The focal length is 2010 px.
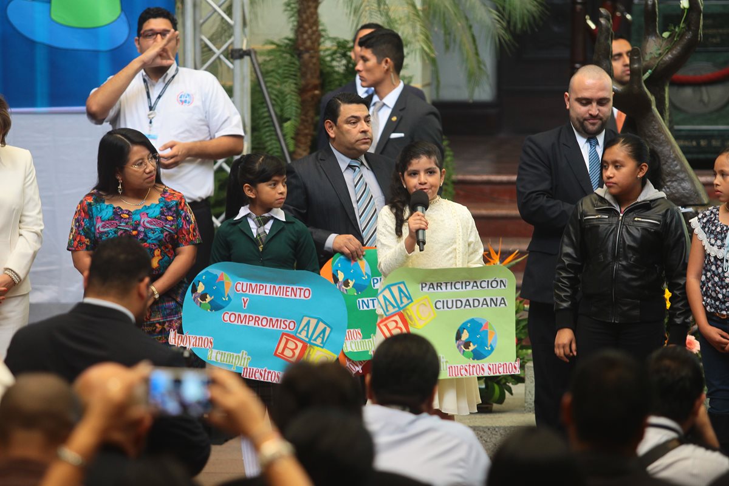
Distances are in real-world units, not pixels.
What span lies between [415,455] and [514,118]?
790 inches

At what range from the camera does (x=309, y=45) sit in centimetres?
1822

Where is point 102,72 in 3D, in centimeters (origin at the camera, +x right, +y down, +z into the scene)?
(-178, -116, 1367)

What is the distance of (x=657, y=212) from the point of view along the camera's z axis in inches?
382

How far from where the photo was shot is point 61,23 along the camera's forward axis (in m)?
13.7

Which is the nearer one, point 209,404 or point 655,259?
point 209,404

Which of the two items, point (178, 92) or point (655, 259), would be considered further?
point (178, 92)

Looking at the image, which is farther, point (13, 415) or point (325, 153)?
point (325, 153)

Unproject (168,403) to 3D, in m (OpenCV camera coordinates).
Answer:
(-0.43, 0.35, 4.43)

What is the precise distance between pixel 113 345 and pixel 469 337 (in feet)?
12.1

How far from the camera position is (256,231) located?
34.4 ft

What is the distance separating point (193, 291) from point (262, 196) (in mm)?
671

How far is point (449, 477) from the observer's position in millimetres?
5962

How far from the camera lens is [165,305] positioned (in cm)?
1043

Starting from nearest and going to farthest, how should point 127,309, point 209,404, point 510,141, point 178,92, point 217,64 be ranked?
point 209,404 → point 127,309 → point 178,92 → point 217,64 → point 510,141

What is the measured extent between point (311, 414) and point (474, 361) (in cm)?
517

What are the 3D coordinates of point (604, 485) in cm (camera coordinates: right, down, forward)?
(60, 60, 500)

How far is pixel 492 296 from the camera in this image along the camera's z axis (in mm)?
10070

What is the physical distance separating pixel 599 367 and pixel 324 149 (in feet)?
20.4

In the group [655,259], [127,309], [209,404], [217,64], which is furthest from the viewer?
[217,64]

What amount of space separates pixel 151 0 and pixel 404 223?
416 cm

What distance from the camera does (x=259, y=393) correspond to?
10.3m

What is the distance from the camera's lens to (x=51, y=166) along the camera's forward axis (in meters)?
13.7
